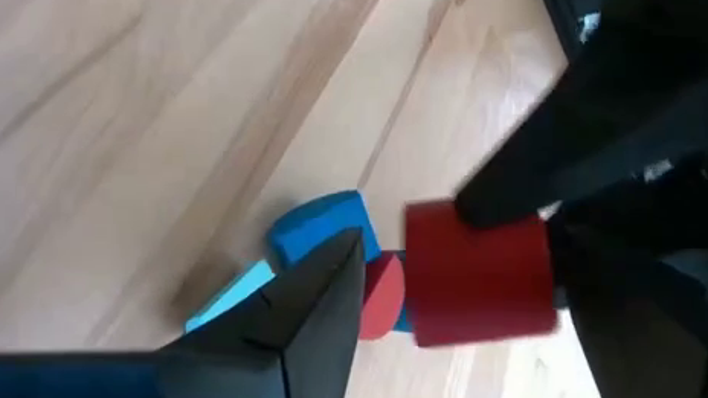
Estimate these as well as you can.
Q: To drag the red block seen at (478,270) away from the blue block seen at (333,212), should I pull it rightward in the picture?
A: yes
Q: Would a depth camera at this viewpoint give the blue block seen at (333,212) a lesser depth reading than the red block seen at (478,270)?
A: no
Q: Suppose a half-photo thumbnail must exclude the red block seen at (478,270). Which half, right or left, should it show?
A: left
